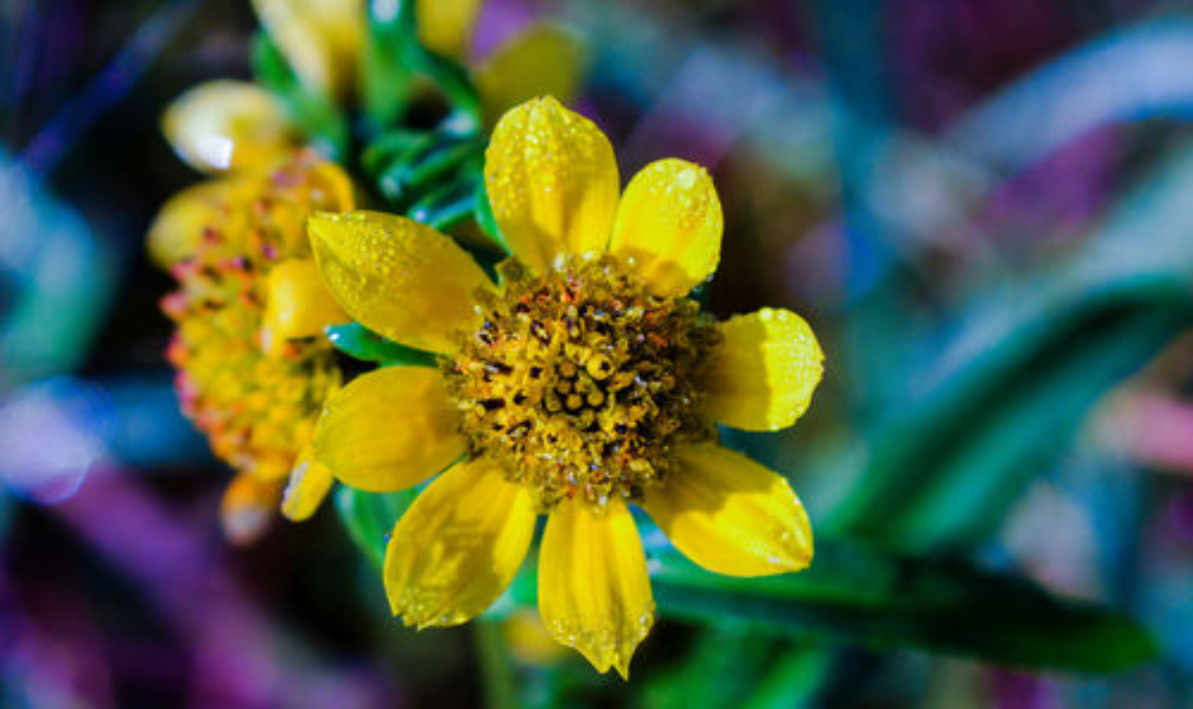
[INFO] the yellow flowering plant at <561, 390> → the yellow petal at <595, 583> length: 11 mm.
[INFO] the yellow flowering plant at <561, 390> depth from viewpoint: 79 mm.
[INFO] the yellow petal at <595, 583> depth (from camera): 77 mm.
